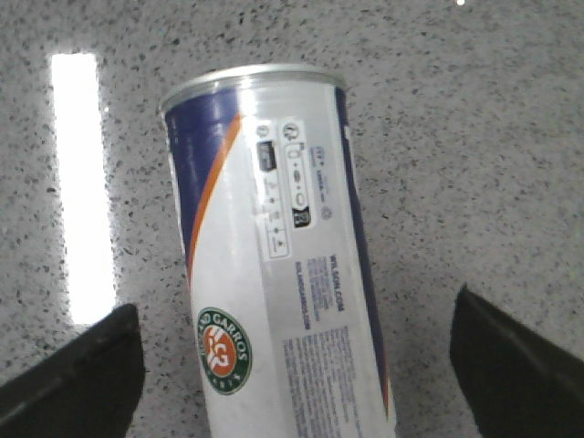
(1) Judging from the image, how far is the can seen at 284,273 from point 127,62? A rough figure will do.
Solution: 13 centimeters
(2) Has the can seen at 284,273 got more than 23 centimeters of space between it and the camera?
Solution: No
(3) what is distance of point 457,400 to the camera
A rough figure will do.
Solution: 24 centimeters
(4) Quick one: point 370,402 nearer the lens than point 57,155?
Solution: Yes
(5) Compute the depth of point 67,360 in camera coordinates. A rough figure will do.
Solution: 9 centimeters
